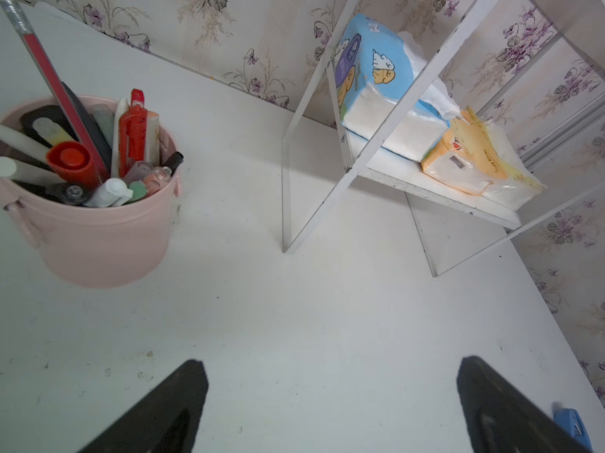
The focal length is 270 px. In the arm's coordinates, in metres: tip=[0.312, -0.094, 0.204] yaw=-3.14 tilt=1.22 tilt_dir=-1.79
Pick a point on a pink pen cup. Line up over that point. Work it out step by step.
Pink pen cup: pixel (101, 248)
Where the gripper would land: (217, 418)
Gap right in the picture ≈ -0.115 m
Gap up in the picture ≈ 0.082 m
Picture right, in the arm's axes = (cos(yaw), sin(yaw)) = (cos(-3.14), sin(-3.14)) = (-1.000, -0.002)
Picture up, in the arm's axes = (-sin(yaw), cos(yaw)) = (0.002, -1.000)
Move = gap right × picture right + gap up × picture up = -0.115 × (-1.000, -0.002) + 0.082 × (0.002, -1.000) = (0.115, -0.082) m
New position = tip + move = (0.312, -0.094) + (0.115, -0.082) = (0.427, -0.176) m
Length of the move = √(0.115² + (-0.082)²) = 0.141 m
Lined up before moving (within 0.02 m)? 0.141 ≥ 0.02, so no
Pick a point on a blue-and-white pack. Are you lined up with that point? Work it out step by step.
Blue-and-white pack: pixel (377, 64)
Where the gripper would land: (217, 418)
Gap right in the picture ≈ 0.030 m
Gap up in the picture ≈ 0.229 m
Picture right, in the arm's axes = (cos(yaw), sin(yaw)) = (cos(-3.14), sin(-3.14)) = (-1.000, -0.002)
Picture up, in the arm's axes = (-sin(yaw), cos(yaw)) = (0.002, -1.000)
Move = gap right × picture right + gap up × picture up = 0.030 × (-1.000, -0.002) + 0.229 × (0.002, -1.000) = (-0.030, -0.229) m
New position = tip + move = (0.312, -0.094) + (-0.030, -0.229) = (0.282, -0.323) m
Length of the move = √((-0.030)² + (-0.229)²) = 0.231 m
Lined up (within 0.02 m)? 0.231 ≥ 0.02, so no
